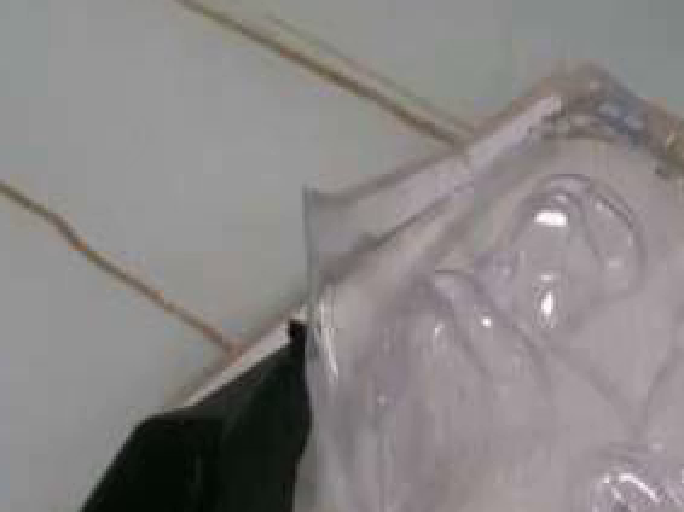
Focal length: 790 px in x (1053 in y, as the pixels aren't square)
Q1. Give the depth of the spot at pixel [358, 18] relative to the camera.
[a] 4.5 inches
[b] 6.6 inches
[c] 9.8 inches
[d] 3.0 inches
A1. [c]

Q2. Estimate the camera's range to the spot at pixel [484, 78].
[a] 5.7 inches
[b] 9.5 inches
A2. [b]

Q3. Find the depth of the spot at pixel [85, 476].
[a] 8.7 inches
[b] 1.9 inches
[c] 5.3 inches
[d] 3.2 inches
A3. [c]

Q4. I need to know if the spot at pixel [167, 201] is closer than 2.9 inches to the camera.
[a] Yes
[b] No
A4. [b]

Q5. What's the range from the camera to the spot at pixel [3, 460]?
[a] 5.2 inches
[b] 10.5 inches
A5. [a]

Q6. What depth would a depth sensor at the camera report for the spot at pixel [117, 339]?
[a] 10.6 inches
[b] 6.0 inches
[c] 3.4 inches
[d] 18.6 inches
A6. [b]

